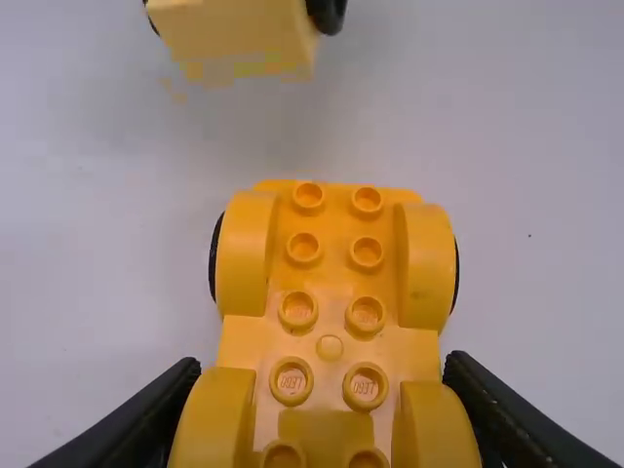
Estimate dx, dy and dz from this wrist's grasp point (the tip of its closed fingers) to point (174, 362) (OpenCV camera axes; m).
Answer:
(-0.043, 0.002, 0.015)

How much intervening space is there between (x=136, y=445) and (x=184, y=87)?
14.5 centimetres

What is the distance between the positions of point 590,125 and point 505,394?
0.127 meters

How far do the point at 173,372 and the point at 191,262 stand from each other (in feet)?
0.167

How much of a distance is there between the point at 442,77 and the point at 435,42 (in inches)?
0.92

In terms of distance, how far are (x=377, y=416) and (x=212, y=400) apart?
0.034 m

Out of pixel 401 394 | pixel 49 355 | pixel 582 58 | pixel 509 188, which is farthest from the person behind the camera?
pixel 582 58

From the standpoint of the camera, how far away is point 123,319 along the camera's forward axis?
0.116 m

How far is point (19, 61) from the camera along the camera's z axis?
17.3cm

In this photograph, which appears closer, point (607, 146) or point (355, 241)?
point (355, 241)

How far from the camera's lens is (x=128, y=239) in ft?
0.424

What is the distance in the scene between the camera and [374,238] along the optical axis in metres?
0.094

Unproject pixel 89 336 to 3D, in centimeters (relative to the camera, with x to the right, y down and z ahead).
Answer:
(-7.0, 3.0, 11.4)

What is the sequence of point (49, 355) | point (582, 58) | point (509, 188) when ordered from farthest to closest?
point (582, 58)
point (509, 188)
point (49, 355)

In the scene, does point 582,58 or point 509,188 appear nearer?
point 509,188

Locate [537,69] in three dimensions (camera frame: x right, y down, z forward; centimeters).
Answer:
(9.4, -7.3, 16.3)

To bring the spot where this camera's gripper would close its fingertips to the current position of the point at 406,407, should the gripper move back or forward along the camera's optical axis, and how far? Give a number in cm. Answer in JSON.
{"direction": "back", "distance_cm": 1.8}

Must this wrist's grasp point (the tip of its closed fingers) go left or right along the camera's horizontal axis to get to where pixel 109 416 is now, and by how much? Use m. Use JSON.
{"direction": "left", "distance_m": 0.036}

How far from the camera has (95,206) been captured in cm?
13.6

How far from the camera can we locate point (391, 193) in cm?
10.8

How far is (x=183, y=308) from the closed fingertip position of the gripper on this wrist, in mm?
50

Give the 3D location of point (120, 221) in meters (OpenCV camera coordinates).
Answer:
(-0.070, -0.006, 0.132)

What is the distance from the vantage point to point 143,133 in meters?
0.151

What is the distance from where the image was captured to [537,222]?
0.421 feet

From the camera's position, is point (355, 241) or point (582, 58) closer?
point (355, 241)

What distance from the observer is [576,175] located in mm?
137

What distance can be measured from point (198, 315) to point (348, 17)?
0.155 meters
